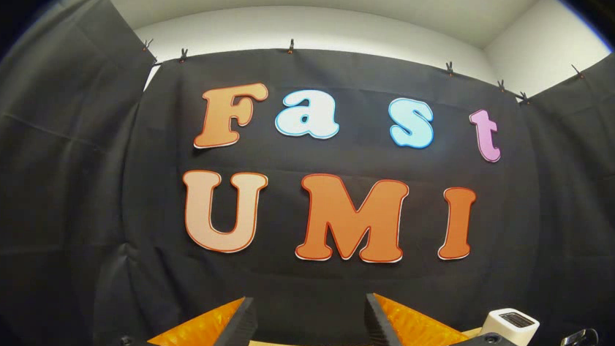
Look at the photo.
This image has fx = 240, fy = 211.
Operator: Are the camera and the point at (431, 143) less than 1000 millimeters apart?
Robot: Yes.
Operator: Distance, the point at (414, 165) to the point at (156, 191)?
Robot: 927 millimeters.
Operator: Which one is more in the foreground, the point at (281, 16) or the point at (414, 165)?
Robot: The point at (414, 165).
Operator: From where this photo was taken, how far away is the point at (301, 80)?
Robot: 901 millimeters.
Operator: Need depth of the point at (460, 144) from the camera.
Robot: 782 millimeters.
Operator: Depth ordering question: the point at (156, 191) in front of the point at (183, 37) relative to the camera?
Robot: Yes.
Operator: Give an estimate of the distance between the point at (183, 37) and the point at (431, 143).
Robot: 2618 millimeters.
